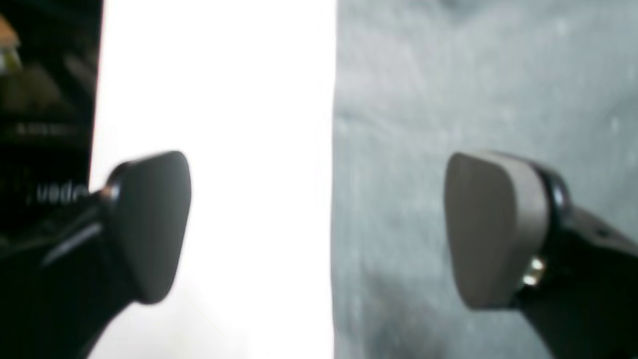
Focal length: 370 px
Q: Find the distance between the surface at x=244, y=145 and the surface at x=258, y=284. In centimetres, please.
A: 8.9cm
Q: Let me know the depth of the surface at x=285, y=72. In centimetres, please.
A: 24.0cm
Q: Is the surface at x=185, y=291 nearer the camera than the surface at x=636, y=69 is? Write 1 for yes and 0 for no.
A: 0
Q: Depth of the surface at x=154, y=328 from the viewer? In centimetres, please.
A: 23.8cm
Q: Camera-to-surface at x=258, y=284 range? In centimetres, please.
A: 22.6cm
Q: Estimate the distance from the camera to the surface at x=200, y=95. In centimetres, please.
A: 25.5cm
